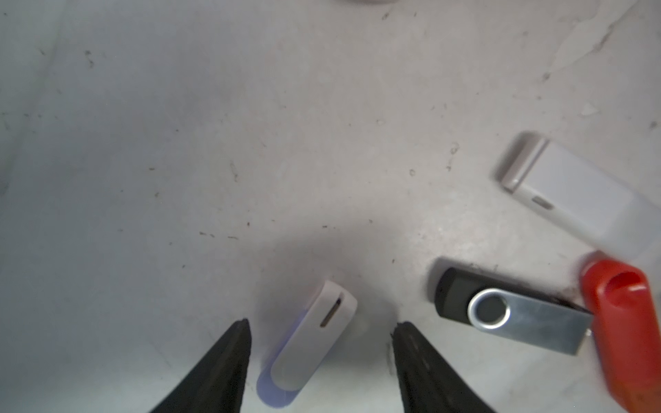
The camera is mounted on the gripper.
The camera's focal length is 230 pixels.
Please say if the black flash drive at (x=508, y=310) is on the left or right of the tool.
[A] right
[B] left
Answer: [A]
Quick one: fingertip distance to the silver drive at (x=552, y=326)?
[A] 85 mm
[B] 53 mm
Answer: [A]
From the end effector's own viewpoint, up or down to point at the black flash drive at (x=508, y=310)?
[A] down
[B] up
Answer: [B]
